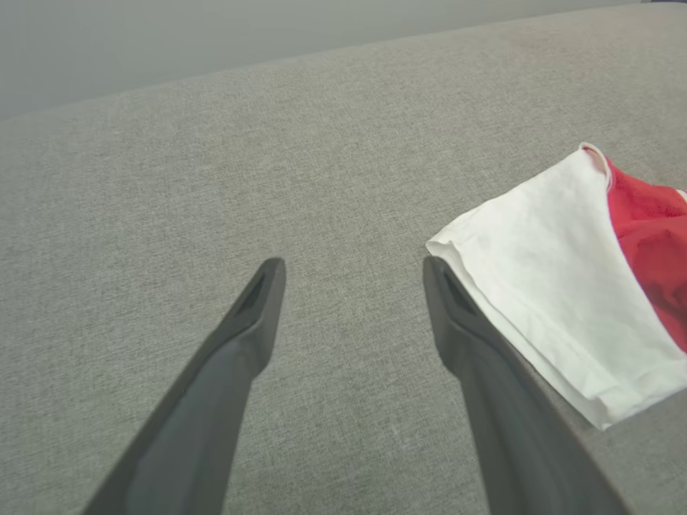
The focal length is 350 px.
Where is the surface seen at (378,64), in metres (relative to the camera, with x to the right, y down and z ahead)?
(0.033, -0.178, 0.313)

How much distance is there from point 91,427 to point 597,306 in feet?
0.826

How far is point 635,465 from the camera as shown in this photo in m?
0.165

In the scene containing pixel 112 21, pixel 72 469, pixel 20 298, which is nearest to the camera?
pixel 72 469

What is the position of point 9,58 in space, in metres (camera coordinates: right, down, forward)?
(-0.437, -0.261, 0.420)

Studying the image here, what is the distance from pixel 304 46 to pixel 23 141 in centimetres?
39.8

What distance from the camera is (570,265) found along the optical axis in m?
0.184

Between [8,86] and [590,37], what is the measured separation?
2.400 feet

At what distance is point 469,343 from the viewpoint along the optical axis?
0.076m

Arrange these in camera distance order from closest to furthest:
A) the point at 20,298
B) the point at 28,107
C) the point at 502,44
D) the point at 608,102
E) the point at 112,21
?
the point at 20,298 < the point at 608,102 < the point at 502,44 < the point at 112,21 < the point at 28,107

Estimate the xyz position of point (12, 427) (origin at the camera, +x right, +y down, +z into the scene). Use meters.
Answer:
(-0.158, 0.082, 0.159)

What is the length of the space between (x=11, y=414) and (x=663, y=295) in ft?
1.080

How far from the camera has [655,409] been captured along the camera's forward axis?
0.175 meters

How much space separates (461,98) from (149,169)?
0.801 feet

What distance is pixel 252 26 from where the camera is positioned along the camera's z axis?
47.6cm

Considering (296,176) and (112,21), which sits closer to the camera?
(296,176)

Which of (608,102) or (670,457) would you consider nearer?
(670,457)

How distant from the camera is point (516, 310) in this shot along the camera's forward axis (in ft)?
0.620

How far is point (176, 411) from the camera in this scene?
6.1 cm

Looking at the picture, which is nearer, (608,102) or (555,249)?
(555,249)

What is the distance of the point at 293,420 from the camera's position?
0.165 metres

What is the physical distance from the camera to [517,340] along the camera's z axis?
0.184m

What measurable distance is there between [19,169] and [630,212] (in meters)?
0.421
